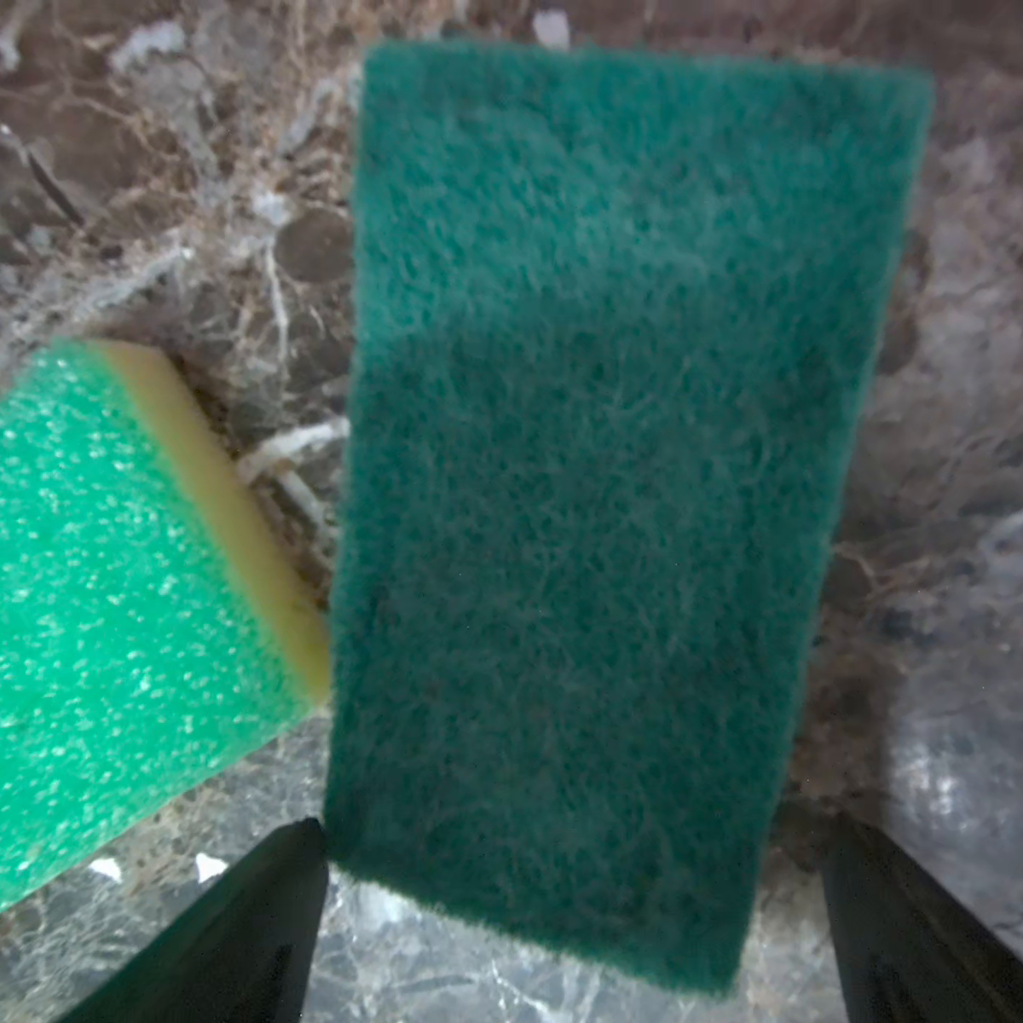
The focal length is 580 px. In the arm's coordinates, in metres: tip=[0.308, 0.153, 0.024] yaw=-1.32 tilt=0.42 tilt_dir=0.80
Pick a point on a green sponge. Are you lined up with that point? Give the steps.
Green sponge: pixel (632, 225)
Where the gripper would land: (565, 858)
Gap right in the picture ≈ 0.011 m
Gap up in the picture ≈ 0.087 m
Picture right, in the arm's axes = (cos(yaw), sin(yaw)) = (cos(-1.32), sin(-1.32)) = (0.248, -0.969)
Picture up, in the arm's axes = (-sin(yaw), cos(yaw)) = (0.969, 0.248)
Move = gap right × picture right + gap up × picture up = 0.011 × (0.248, -0.969) + 0.087 × (0.969, 0.248) = (0.087, 0.011) m
Target = tip + move = (0.308, 0.153) + (0.087, 0.011) = (0.395, 0.164) m
Distance to move = √(0.087² + 0.011²) = 0.088 m
Lined up (within 0.02 m)? 0.088 ≥ 0.02, so no
